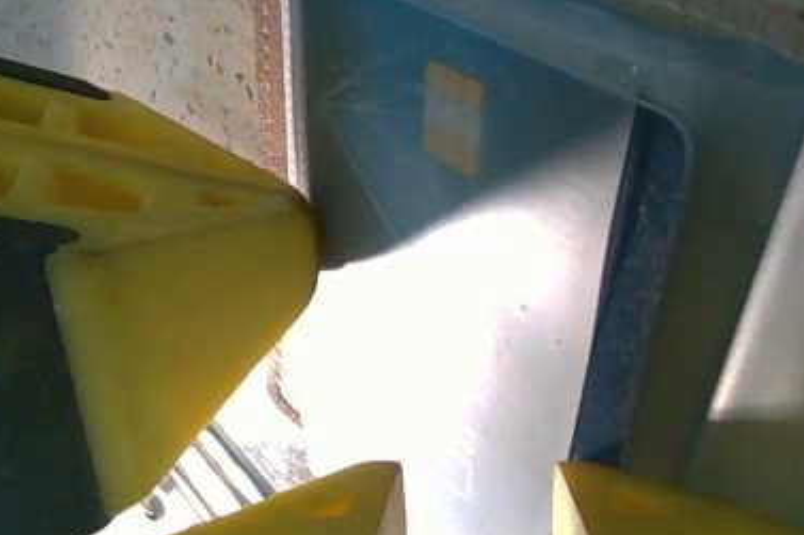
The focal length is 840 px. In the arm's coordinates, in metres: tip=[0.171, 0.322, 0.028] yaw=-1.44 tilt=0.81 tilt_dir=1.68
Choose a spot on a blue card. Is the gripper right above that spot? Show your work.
Blue card: pixel (485, 316)
Spot straight below the gripper: (527, 467)
Error right in the image: about -0.007 m
Error up in the image: about 0.018 m
Image right, in the arm's axes = (cos(yaw), sin(yaw)) = (cos(-1.44), sin(-1.44)) = (0.130, -0.991)
Image up, in the arm's axes = (-sin(yaw), cos(yaw)) = (0.991, 0.130)
Move = error right * image right + error up * image up = -0.007 * (0.130, -0.991) + 0.018 * (0.991, 0.130) = (0.017, 0.009) m
Target = tip + move = (0.171, 0.322) + (0.017, 0.009) = (0.188, 0.331) m
Distance to move = sqrt(0.017^2 + 0.009^2) = 0.019 m
Lined up (within 0.02 m)? 0.019 < 0.02, so yes
